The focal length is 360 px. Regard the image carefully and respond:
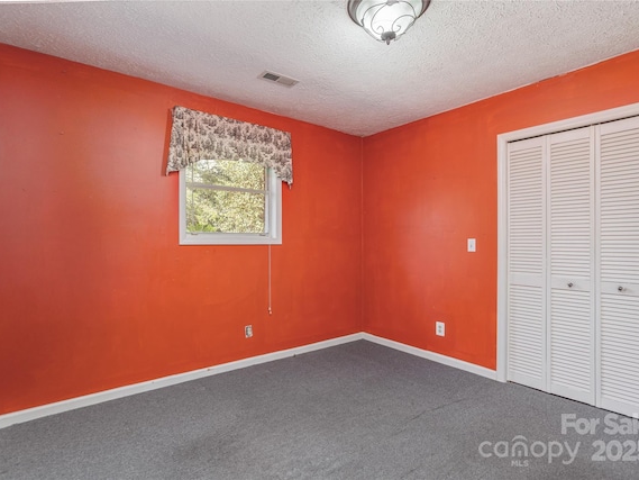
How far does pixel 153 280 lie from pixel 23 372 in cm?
95

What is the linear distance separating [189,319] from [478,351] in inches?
98.7

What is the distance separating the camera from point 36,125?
2352 millimetres

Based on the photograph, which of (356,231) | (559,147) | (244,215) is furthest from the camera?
(356,231)

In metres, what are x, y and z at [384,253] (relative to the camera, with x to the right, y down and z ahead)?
(0.73, 0.15, 4.04)

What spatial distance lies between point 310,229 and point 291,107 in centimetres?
124

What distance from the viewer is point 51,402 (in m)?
2.39

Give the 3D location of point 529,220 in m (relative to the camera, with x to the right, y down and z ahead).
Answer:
(1.67, -0.15, 2.86)

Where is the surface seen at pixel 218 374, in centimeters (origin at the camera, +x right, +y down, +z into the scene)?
(-87, 117, 310)

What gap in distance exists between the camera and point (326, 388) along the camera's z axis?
9.31 ft

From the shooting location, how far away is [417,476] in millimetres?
1802

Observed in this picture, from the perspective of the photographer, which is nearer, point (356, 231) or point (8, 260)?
point (8, 260)

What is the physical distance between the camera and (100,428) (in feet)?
7.30

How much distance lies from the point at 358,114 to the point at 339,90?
23.4 inches

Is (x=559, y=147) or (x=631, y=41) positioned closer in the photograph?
(x=631, y=41)

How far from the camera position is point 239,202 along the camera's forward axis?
3.37 m

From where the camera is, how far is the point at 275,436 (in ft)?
7.06

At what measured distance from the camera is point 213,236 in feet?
10.3

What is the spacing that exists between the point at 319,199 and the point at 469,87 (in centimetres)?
176

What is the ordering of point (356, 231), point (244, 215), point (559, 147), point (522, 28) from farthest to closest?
point (356, 231) > point (244, 215) > point (559, 147) > point (522, 28)

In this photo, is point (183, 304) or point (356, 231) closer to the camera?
point (183, 304)

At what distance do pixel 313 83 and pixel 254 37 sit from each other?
2.37 feet

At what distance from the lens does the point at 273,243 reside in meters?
3.52
